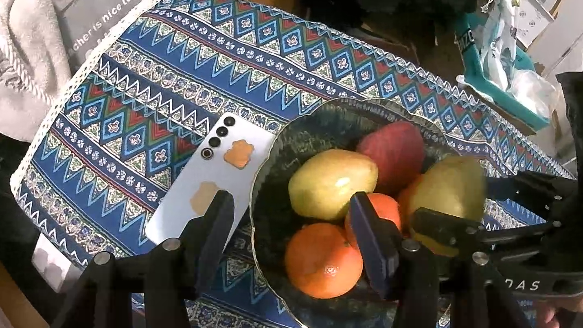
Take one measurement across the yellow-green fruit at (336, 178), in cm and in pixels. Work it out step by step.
Actual size ~ 7.8 cm
Endpoints: (296, 213), (364, 155)
Size in pixels = sqrt((364 - 296)**2 + (213 - 155)**2) = 89 px
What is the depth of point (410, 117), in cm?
25.8
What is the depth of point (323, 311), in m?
0.185
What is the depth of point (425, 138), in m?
0.250
